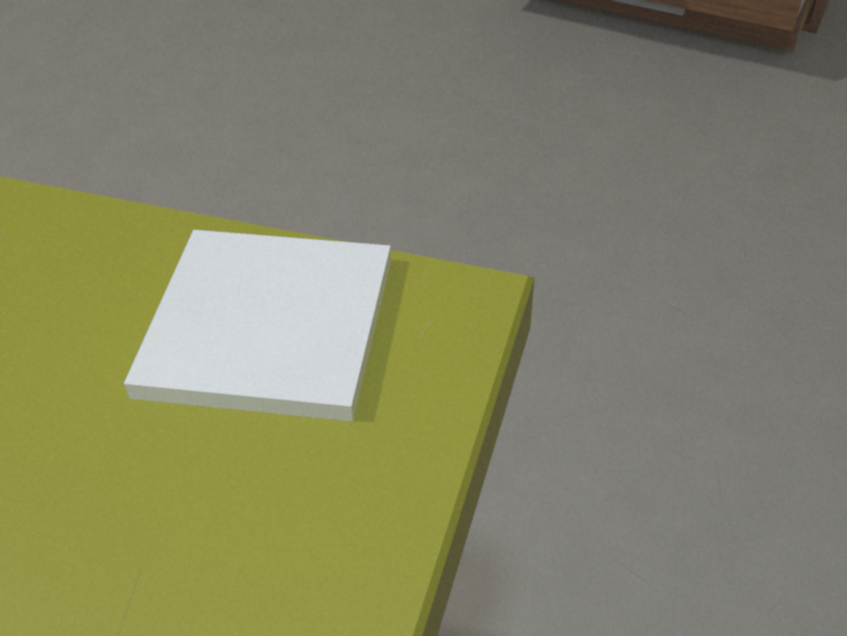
- the point at (256, 354) observed depth: 11.7 inches
- measured depth of the tile at (264, 325): 12.1 inches
- nearest pick (the point at (340, 311), the point at (571, 330)): The point at (340, 311)
- nearest pick (the point at (196, 294), the point at (530, 544)): The point at (196, 294)
- the point at (226, 238) camera depth: 13.2 inches
- the point at (318, 233) distance from viewpoint: 51.2 inches
- range the tile at (264, 325) to the point at (530, 544): 28.4 inches
